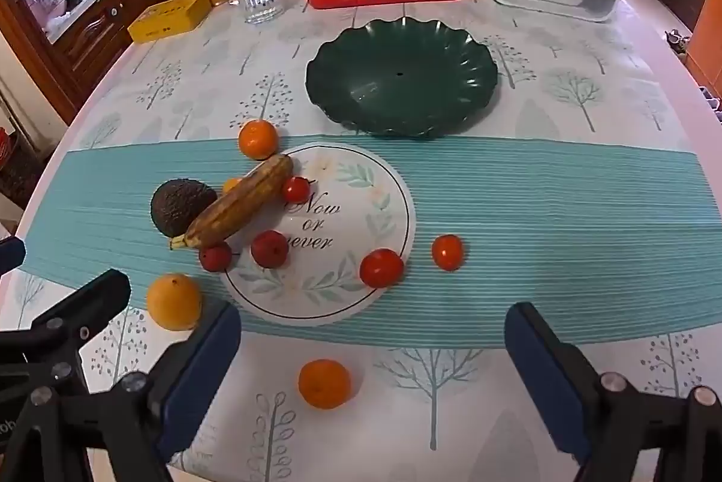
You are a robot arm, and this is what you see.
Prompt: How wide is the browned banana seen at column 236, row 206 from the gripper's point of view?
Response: 3.5 cm

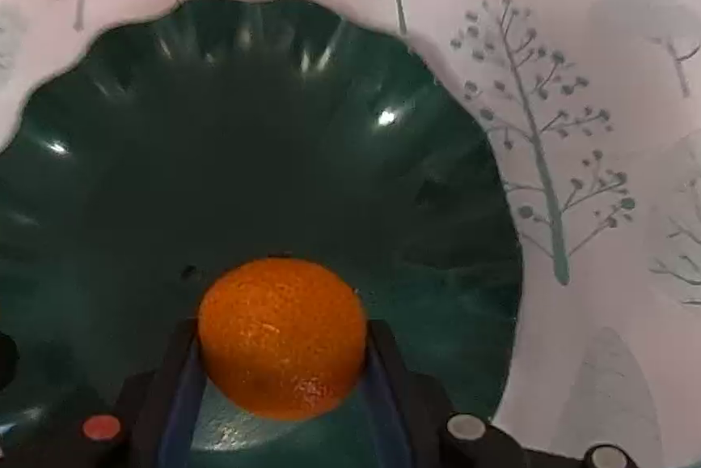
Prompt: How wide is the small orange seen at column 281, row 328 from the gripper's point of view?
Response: 3.6 cm

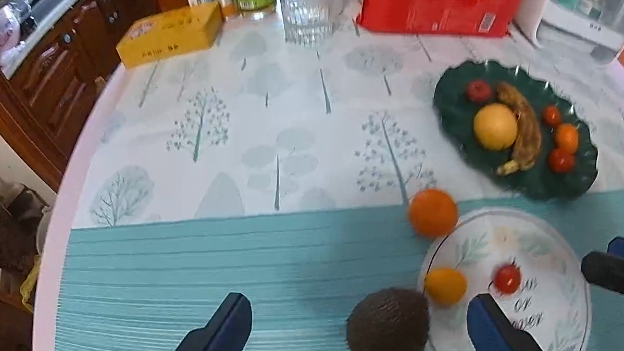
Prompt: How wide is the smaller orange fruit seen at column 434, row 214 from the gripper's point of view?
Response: 4.7 cm

